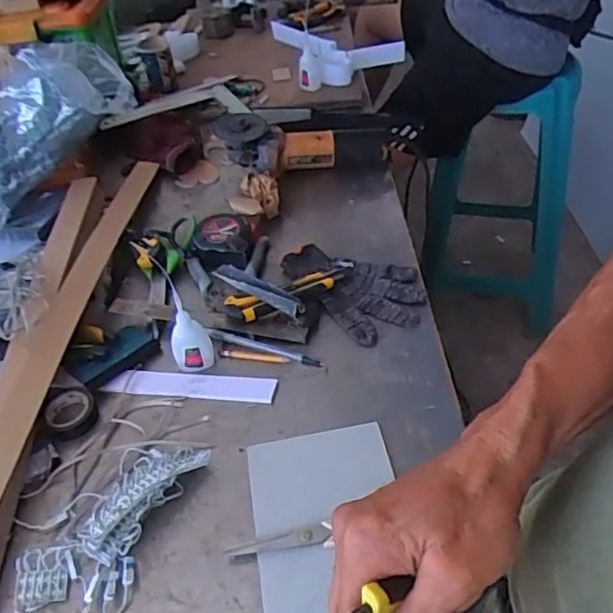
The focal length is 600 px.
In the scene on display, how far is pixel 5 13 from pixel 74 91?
1.246ft

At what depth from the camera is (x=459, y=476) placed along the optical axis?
289 mm

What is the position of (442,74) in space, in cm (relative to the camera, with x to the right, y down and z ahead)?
(28.3, -48.2, 124.2)

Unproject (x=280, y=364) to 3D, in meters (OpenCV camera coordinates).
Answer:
(-0.030, 0.067, 0.691)

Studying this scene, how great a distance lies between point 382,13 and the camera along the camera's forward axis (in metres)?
1.491

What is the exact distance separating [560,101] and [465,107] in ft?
0.761

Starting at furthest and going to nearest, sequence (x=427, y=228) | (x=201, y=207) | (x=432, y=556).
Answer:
(x=427, y=228) → (x=201, y=207) → (x=432, y=556)

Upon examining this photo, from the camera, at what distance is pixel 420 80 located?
127.0 cm

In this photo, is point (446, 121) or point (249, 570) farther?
point (446, 121)

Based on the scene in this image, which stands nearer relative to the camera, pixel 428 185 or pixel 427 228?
pixel 428 185

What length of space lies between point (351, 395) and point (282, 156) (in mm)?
451

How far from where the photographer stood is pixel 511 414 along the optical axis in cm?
31.1

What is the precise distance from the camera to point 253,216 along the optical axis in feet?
2.817

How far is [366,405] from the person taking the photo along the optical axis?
63.9 centimetres

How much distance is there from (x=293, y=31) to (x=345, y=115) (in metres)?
0.403

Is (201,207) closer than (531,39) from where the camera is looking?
Yes

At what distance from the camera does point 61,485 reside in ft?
1.989

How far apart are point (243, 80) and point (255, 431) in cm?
80.3

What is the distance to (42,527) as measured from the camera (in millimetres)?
572

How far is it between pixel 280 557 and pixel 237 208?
0.499m

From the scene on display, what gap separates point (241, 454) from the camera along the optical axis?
2.007 feet

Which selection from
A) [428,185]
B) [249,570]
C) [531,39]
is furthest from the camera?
[428,185]

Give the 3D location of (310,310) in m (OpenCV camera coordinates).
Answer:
(0.005, 0.005, 0.731)
